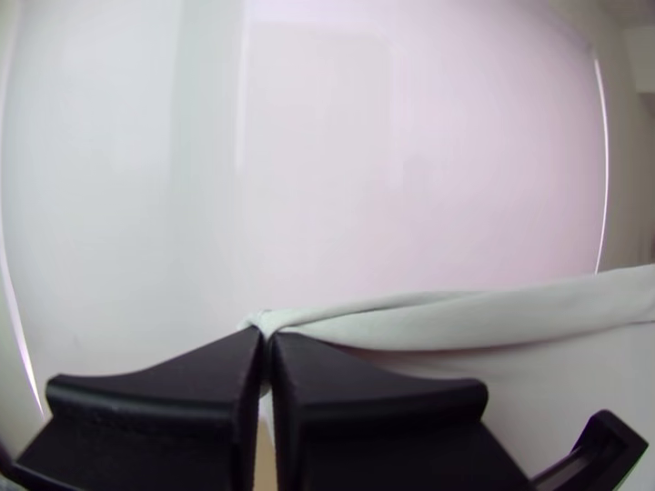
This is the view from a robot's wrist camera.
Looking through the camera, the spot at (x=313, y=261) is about 61.2 centimeters away.
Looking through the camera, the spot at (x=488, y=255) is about 69.3 centimeters away.
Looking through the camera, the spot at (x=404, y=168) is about 61.3 centimeters away.
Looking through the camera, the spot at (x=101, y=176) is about 49.8 centimeters away.
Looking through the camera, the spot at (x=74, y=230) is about 50.3 centimeters away.
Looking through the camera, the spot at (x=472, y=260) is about 68.6 centimeters away.
